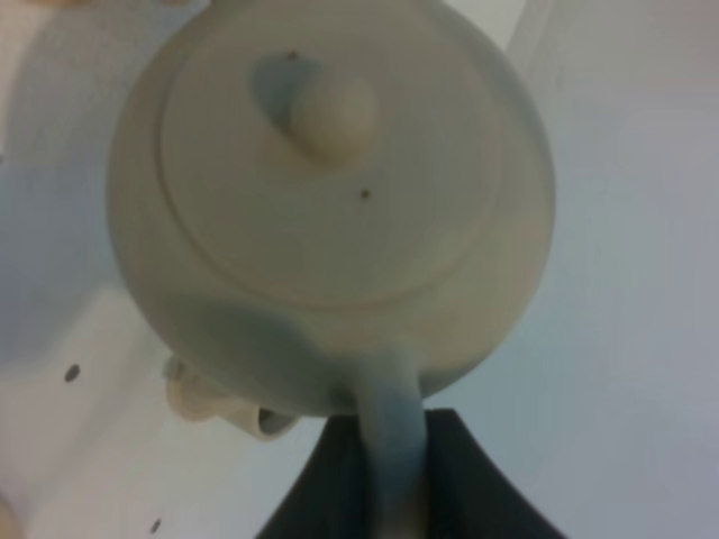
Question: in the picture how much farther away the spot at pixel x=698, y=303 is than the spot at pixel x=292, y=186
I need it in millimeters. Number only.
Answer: 321

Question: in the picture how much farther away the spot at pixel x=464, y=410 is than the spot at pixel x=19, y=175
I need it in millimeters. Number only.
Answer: 299

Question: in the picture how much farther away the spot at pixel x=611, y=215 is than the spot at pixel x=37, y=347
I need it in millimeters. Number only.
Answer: 224

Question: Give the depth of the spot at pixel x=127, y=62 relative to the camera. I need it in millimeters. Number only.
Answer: 216

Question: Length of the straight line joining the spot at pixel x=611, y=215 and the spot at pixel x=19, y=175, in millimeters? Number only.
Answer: 370

